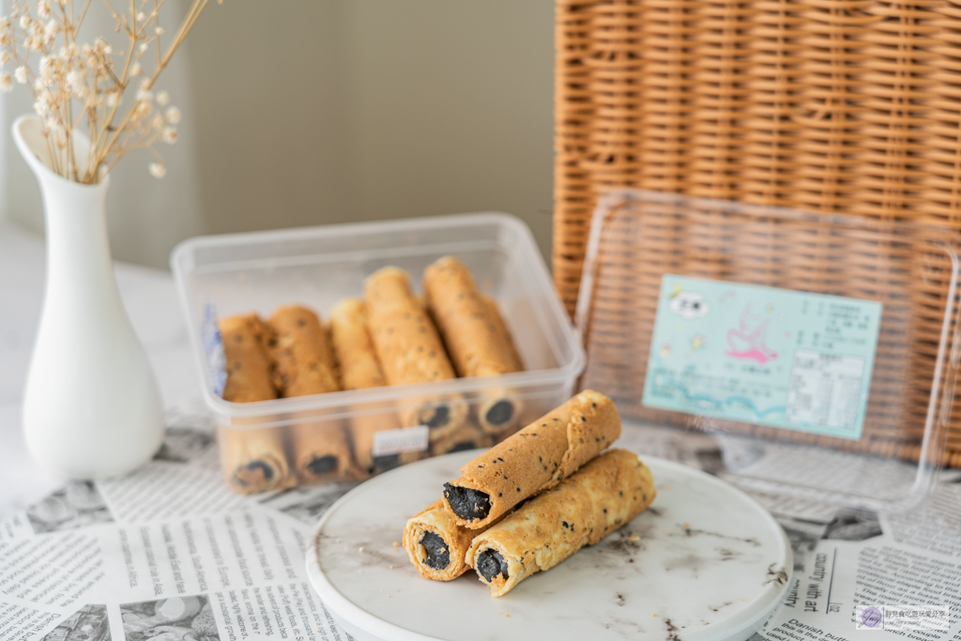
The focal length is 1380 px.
Let me know the length of the clear plastic container at (x=342, y=277).
~190 mm
Give an estimate of the overall length of the slim white vase at (x=84, y=338).
~156 mm
I'd like the real length of the product label card at (x=762, y=355), please.
~98 mm
what is distance between the slim white vase at (x=84, y=338) and the clear plastic container at (x=342, y=277)
~155 mm
